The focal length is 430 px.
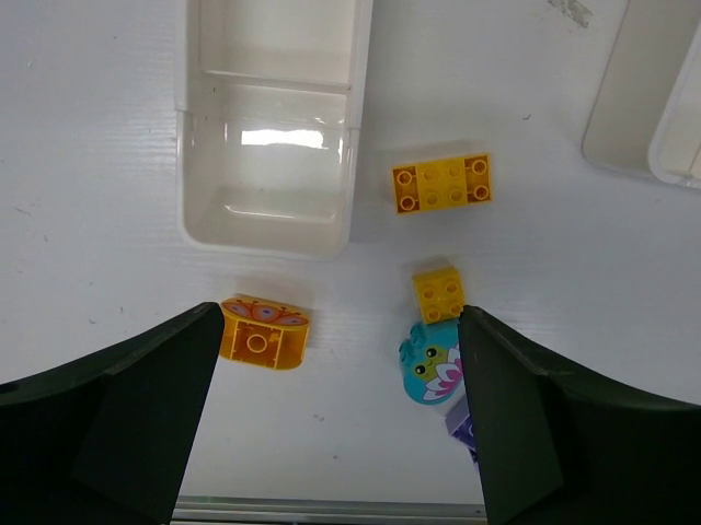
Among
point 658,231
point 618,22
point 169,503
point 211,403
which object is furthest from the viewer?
point 211,403

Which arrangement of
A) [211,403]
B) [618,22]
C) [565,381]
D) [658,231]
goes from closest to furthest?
[565,381] < [618,22] < [658,231] < [211,403]

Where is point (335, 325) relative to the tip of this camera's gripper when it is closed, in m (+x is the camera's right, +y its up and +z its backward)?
(-0.005, -0.027, -0.173)

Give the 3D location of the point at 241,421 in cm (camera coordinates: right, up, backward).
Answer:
(-8.8, -12.5, -34.5)

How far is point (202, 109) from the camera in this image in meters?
0.244

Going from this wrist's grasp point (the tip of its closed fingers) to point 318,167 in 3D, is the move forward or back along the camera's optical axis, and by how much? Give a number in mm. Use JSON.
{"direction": "forward", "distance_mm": 139}

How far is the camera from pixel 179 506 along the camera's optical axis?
36.7 centimetres

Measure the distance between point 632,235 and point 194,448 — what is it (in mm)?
375

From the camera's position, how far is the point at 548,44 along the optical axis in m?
0.269

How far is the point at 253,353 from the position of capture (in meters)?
0.285

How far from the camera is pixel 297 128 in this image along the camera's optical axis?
0.924 feet

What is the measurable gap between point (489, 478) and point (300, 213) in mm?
219

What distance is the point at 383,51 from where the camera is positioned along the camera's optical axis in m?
0.271

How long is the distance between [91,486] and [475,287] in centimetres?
27.3

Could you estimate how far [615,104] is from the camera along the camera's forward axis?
251 mm

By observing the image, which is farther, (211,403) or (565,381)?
(211,403)

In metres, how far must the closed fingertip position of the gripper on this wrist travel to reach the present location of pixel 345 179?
0.112

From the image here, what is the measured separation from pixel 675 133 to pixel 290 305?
0.287m

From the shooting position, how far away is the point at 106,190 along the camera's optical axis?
0.969 ft

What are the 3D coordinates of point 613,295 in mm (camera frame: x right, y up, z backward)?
(194, -22, -315)

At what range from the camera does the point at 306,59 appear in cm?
26.9

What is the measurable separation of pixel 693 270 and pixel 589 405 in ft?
1.069

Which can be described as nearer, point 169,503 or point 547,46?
point 169,503

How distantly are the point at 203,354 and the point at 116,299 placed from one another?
0.729ft

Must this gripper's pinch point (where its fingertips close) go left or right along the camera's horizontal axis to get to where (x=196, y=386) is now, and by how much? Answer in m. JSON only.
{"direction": "left", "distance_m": 0.040}

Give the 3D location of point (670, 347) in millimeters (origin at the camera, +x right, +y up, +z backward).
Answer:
(245, -62, -326)
